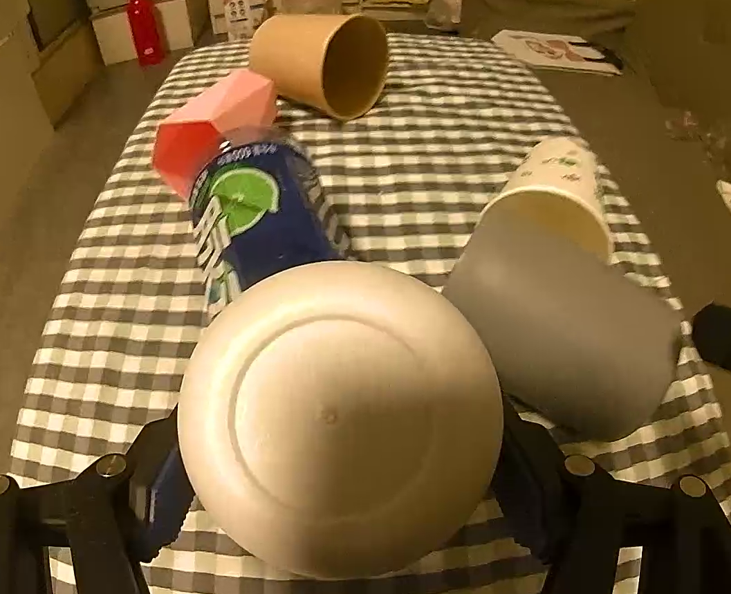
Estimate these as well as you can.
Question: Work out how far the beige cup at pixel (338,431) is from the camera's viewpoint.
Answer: About 3.0in

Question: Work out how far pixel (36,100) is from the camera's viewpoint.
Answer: About 41.3in

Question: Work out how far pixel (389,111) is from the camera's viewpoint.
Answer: About 12.9in

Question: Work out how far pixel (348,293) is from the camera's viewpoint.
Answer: About 3.3in

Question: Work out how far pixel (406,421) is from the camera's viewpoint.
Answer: About 3.1in

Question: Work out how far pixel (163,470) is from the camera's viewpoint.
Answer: About 3.0in

